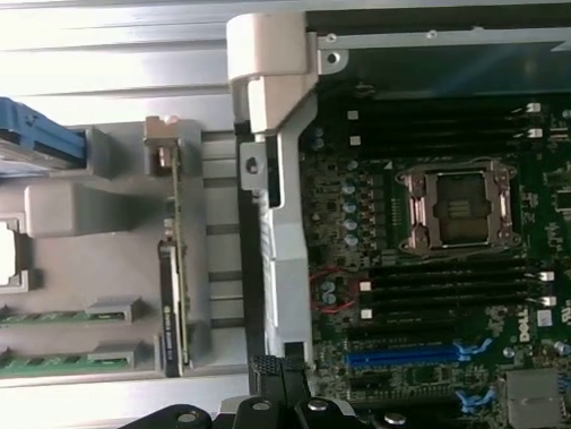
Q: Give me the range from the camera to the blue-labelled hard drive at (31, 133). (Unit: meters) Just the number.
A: 0.242
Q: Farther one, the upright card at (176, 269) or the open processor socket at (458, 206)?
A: open processor socket
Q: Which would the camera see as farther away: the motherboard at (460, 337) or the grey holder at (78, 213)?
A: motherboard
